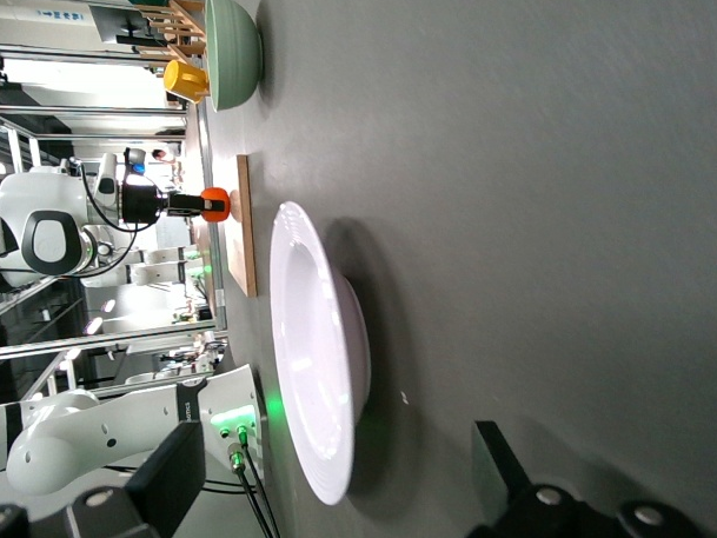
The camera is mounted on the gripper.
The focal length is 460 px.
For this image, determine the depth of the spot at (x=663, y=241).
Estimated at 109 mm.
How far is the spot at (x=24, y=208) away from the spot at (x=663, y=241)?
I'd say 765 mm.
Is the spot at (x=402, y=55) more distant from the camera than 310 mm? (Y/N)
N
The spot at (x=432, y=257) is how far from the camera?
Estimated at 214 mm.
ok so the spot at (x=236, y=502) and the spot at (x=24, y=208), which one is further away from the camera in this shot
It would be the spot at (x=236, y=502).
From the camera's point of view, is the spot at (x=210, y=33) more than 1200 mm away? (Y/N)
N
The spot at (x=500, y=99): less than 70 mm from camera? (Y/N)
N
